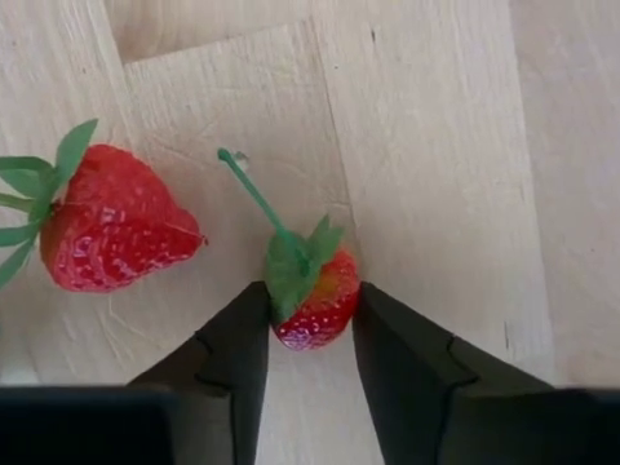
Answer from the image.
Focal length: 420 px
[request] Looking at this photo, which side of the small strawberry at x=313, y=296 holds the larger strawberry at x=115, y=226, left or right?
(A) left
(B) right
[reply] A
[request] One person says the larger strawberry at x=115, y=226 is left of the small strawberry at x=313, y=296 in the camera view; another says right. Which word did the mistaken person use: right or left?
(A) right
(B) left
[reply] A
